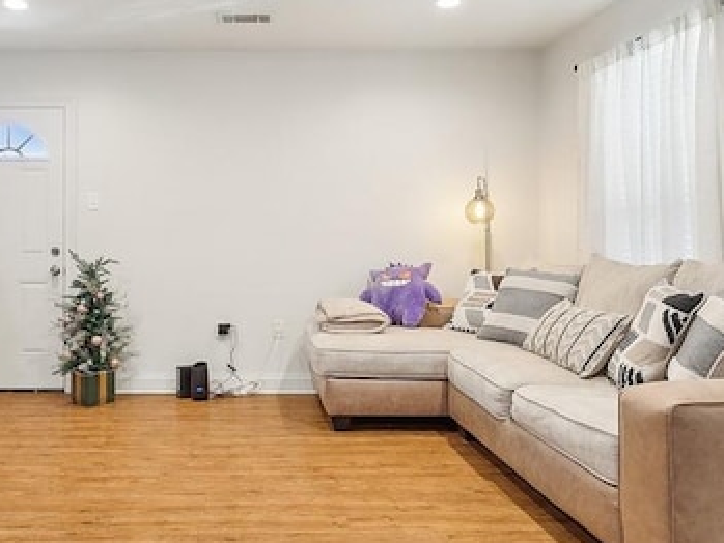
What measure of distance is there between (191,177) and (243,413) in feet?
5.74

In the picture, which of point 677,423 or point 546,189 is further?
point 546,189

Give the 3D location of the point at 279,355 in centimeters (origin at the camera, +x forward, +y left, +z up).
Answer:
(478, 63, -61)

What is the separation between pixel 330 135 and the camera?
190 inches

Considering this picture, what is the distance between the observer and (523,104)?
5.08 m

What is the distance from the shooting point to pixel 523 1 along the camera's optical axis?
156 inches

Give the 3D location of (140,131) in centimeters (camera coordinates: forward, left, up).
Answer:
(455, 163, 103)

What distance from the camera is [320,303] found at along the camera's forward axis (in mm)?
4458

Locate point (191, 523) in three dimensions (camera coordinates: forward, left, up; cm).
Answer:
(247, 66, -97)

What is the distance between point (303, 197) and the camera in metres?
4.79

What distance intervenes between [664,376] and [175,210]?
10.7ft

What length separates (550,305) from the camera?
3.80 metres

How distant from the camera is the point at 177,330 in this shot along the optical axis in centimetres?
464

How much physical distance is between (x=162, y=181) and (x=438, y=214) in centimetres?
206

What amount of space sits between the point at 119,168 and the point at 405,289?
7.29 ft

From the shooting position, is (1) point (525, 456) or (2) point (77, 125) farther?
(2) point (77, 125)

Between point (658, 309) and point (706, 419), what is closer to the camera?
point (706, 419)

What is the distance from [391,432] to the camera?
3.83 metres

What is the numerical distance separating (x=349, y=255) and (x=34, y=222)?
233 cm

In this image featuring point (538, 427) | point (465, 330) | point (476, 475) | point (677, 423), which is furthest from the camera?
point (465, 330)

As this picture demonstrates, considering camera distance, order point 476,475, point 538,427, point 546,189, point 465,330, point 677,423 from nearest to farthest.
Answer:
point 677,423 < point 538,427 < point 476,475 < point 465,330 < point 546,189

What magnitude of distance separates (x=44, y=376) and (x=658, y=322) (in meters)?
3.88

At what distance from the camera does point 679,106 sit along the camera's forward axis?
3490 millimetres
